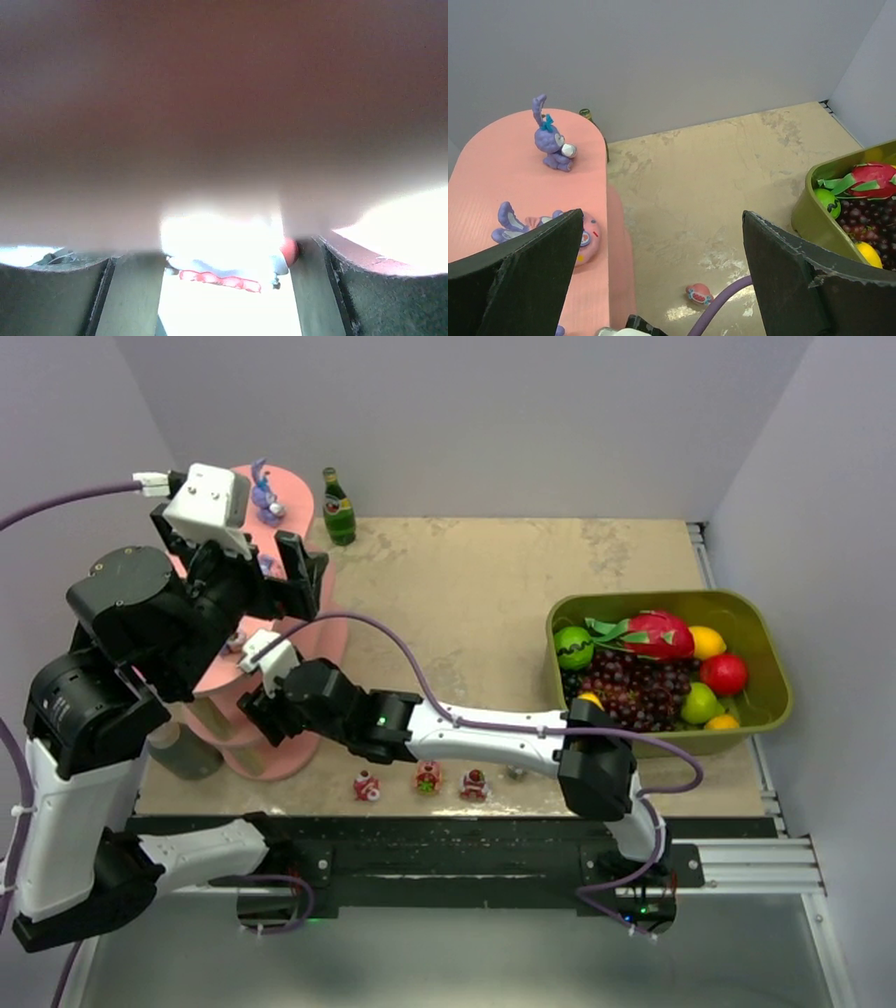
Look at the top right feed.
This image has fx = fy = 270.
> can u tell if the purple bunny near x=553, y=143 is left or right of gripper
left
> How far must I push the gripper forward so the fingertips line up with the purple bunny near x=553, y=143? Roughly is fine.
6 inches
